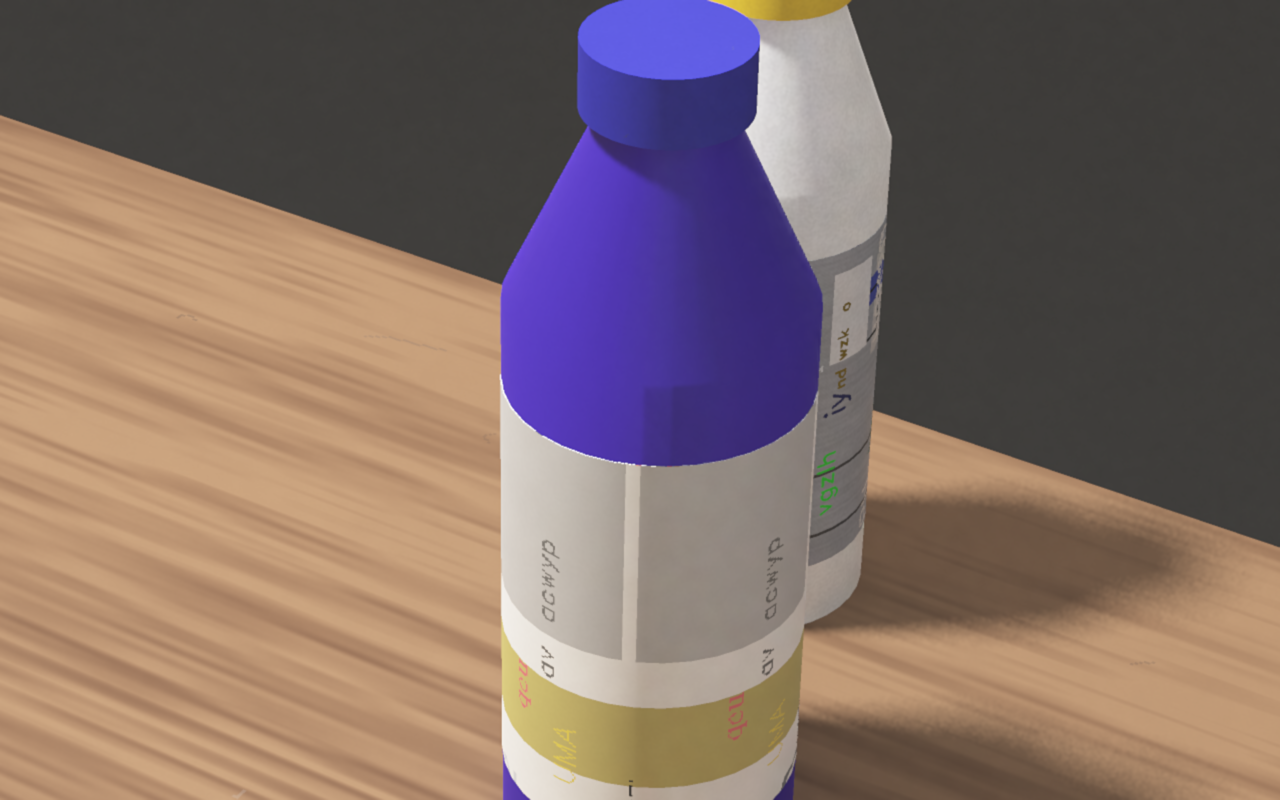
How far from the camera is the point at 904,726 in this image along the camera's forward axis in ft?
2.097

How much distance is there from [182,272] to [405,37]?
185.8cm

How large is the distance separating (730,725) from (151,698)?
131mm

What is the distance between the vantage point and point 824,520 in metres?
0.653

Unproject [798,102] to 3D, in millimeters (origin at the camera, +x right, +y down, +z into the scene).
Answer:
(30, -56, 602)

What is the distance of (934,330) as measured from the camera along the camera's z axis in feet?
7.411

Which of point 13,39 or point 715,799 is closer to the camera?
point 715,799

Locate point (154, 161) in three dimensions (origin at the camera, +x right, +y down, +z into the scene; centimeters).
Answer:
(-36.9, -18.1, 243.6)

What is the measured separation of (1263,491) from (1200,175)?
419 mm

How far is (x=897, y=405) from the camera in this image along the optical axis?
85.78 inches

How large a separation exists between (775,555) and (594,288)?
0.208 feet

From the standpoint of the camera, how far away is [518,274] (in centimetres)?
54.8

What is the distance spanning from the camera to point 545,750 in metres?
0.585

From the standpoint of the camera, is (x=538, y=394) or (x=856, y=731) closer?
(x=538, y=394)

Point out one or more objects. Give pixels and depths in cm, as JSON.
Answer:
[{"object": "bottle", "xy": [657, 434], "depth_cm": 53.7}]

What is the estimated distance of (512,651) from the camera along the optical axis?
1.915 ft

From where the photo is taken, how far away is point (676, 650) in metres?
0.563
